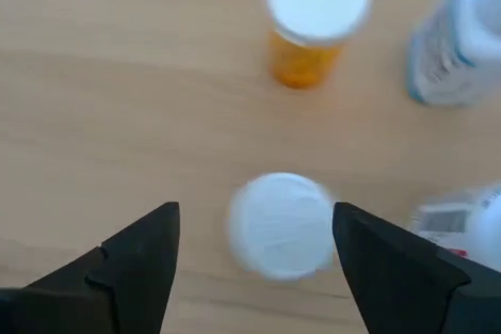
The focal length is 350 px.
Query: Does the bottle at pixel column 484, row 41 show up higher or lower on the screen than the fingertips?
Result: higher
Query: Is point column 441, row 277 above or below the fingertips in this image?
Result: below
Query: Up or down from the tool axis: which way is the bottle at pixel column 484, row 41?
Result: up
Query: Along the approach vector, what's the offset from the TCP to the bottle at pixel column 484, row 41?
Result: 63mm
